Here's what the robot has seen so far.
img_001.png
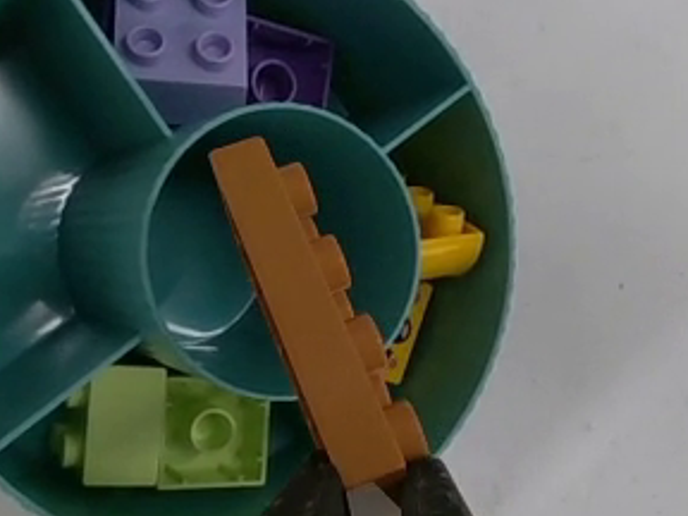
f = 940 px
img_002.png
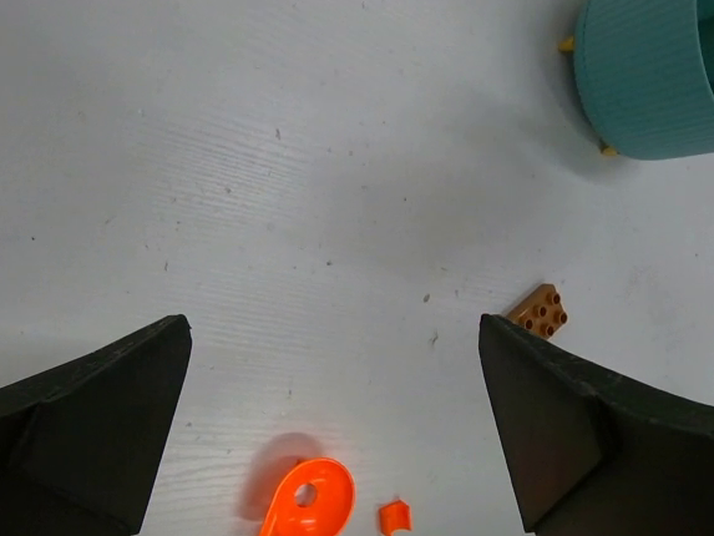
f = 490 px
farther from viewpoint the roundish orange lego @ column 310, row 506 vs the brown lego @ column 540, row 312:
the brown lego
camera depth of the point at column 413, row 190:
295 mm
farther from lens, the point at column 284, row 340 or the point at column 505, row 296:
the point at column 505, row 296
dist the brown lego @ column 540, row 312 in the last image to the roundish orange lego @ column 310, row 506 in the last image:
200 mm
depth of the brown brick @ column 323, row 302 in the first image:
143 mm
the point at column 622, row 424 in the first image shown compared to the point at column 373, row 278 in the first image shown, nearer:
the point at column 373, row 278 in the first image shown
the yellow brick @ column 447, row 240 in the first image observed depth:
248 mm
